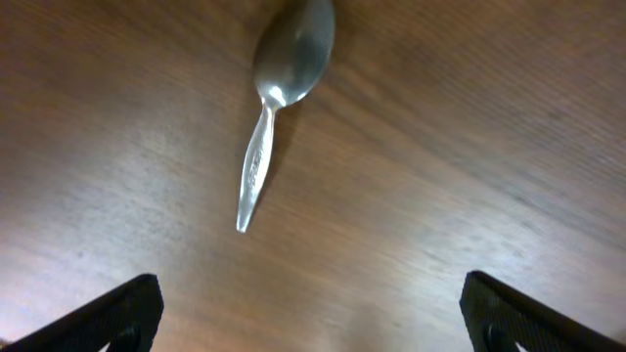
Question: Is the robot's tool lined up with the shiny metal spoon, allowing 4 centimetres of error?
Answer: No

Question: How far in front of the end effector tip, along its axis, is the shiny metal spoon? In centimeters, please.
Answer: 5.8

